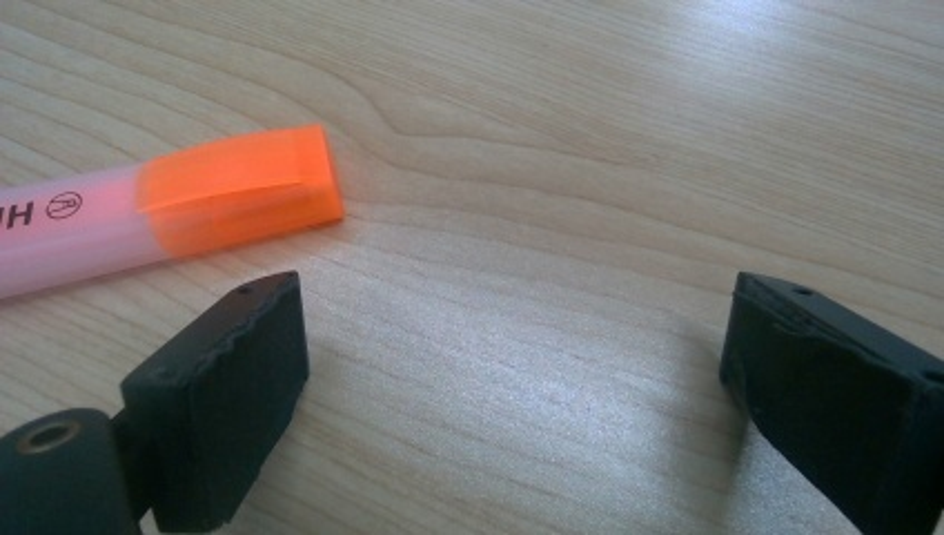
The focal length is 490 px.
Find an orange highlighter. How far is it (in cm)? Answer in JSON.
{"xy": [243, 188], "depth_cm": 10.6}
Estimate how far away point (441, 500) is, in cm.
9.0
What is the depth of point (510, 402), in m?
0.100
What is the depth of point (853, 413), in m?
0.062
